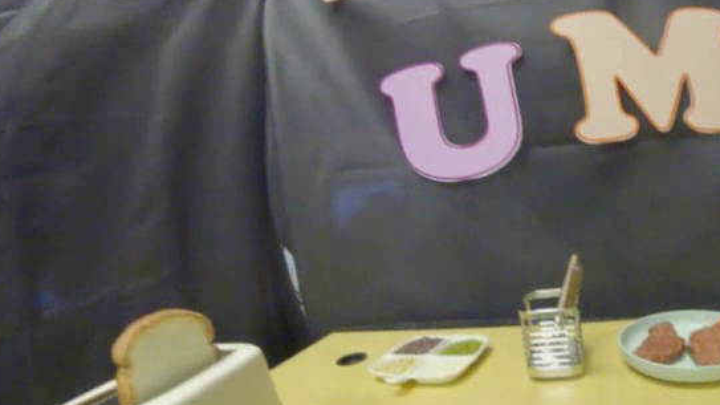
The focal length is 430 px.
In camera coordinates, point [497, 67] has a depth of 85.4 centimetres.
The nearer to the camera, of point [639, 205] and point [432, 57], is point [639, 205].
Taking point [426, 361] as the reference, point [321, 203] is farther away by 47.6 centimetres.
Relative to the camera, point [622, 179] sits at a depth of 71.1 centimetres.
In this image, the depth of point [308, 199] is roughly 109.8 centimetres.
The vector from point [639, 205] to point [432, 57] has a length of 57.7 centimetres.
